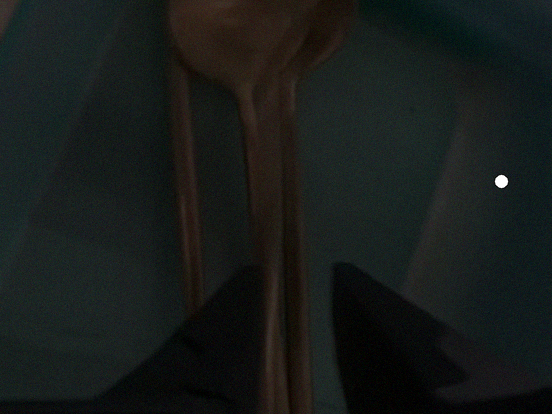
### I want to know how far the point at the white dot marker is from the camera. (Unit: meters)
0.17 metres.

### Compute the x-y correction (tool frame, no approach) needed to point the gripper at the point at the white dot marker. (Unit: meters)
0.07 metres to the right, then 0.00 metres up.

